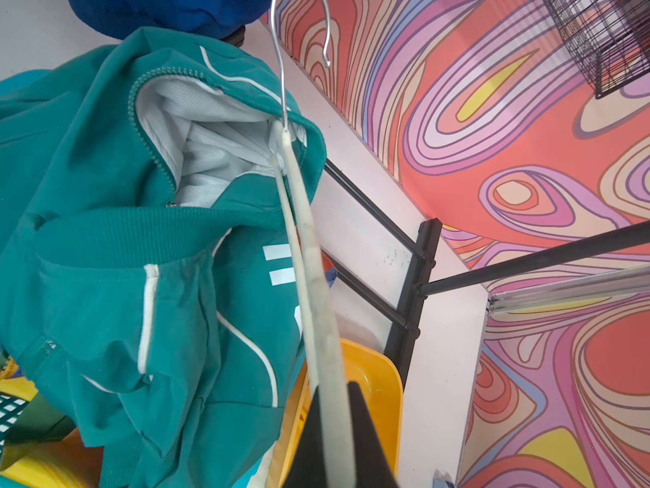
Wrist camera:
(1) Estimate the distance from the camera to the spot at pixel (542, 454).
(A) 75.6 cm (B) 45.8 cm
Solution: (B) 45.8 cm
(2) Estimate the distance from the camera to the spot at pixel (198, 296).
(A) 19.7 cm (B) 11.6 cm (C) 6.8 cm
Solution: (A) 19.7 cm
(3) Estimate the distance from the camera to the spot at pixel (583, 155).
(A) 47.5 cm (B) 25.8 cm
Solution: (A) 47.5 cm
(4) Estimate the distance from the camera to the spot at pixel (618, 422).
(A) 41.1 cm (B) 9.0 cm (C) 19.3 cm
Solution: (A) 41.1 cm
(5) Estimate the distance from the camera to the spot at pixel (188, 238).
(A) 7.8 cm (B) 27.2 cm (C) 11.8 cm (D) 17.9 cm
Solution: (D) 17.9 cm
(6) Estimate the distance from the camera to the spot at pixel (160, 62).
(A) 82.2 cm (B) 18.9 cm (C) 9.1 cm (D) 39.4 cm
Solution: (B) 18.9 cm
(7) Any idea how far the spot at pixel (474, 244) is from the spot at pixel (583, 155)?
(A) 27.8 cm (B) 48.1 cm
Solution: (A) 27.8 cm
